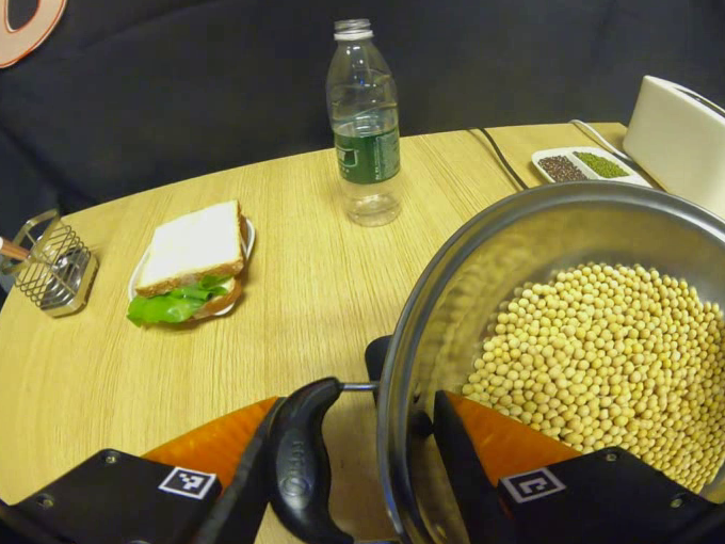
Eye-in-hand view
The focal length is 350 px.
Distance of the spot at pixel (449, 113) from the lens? Approx. 46.0 cm.
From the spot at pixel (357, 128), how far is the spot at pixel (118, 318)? Approx. 32.3 cm.
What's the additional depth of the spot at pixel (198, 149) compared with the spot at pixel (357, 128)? Approx. 18.3 cm.
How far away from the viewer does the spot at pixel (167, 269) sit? Approx. 27.3 cm.
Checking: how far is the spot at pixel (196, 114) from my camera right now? Approx. 40.3 cm.
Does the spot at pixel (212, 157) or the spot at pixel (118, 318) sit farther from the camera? The spot at pixel (212, 157).
